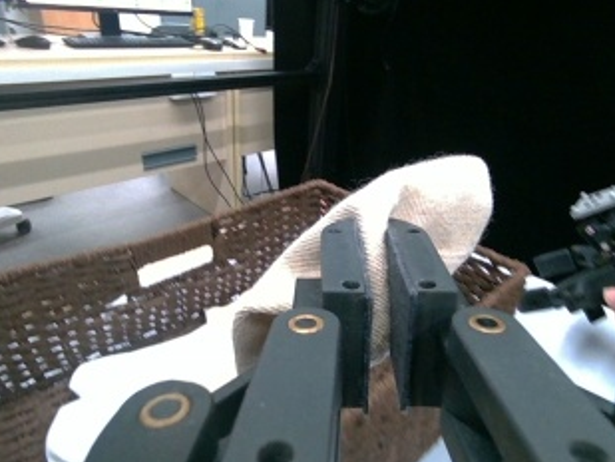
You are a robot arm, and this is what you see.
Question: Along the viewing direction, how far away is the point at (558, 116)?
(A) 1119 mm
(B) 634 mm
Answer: (A)

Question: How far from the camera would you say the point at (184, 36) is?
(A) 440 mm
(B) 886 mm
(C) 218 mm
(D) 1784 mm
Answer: (D)

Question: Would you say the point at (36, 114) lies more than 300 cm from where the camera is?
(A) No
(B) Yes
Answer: (A)

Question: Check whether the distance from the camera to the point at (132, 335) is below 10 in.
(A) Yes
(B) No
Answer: (B)

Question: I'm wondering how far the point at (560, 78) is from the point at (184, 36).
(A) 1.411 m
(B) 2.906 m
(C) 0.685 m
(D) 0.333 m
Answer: (A)

